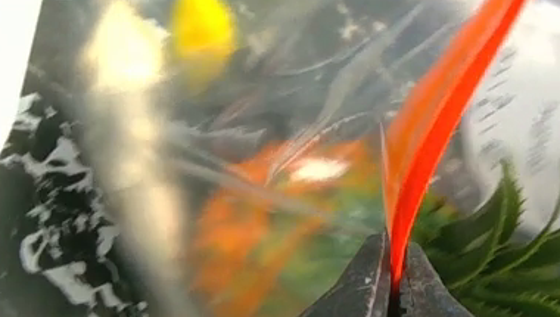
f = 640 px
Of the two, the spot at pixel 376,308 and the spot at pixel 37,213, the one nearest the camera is the spot at pixel 376,308.
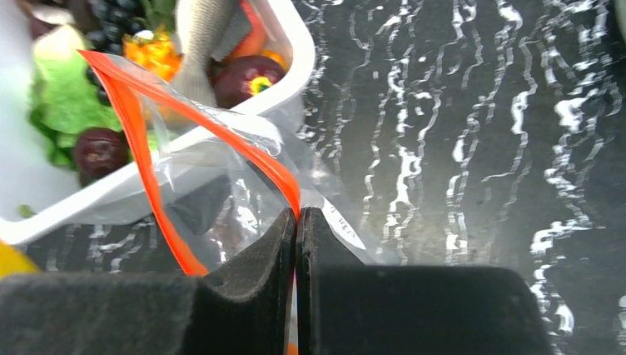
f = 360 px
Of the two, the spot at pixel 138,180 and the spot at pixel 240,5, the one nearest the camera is the spot at pixel 138,180.
